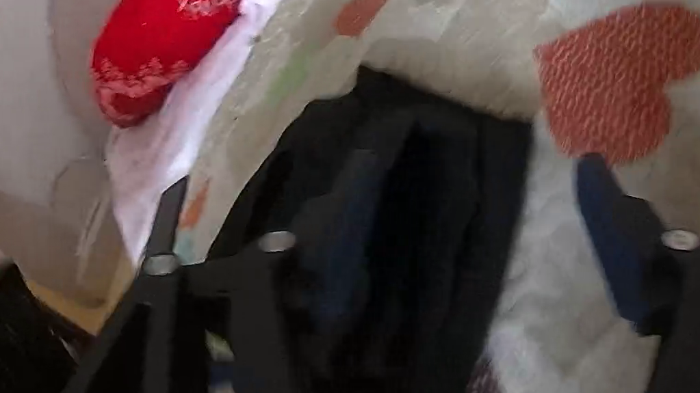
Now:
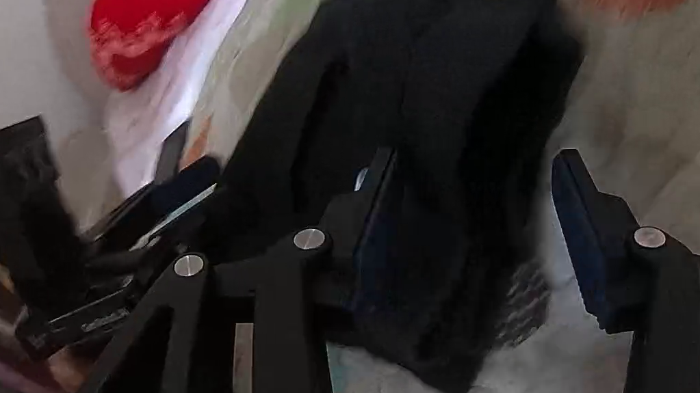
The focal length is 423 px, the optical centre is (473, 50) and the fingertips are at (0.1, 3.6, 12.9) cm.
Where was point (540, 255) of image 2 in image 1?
[494, 369]
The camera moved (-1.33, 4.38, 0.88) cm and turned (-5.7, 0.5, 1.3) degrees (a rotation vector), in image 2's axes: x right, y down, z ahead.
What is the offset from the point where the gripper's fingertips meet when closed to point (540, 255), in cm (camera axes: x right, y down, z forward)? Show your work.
Same point in image 1: (494, 369)
Lens distortion: too large to triangulate
Depth by eye ≈ 14.2 cm
Right of the camera ≈ 2.5 cm
Down from the camera ≈ 7.6 cm
Offset = (right, down, depth) − fingertips = (2.5, 7.6, 14.2) − (0.1, 3.6, 12.9) = (2.4, 4.0, 1.3) cm
Would closing now pinch that exact spot? no
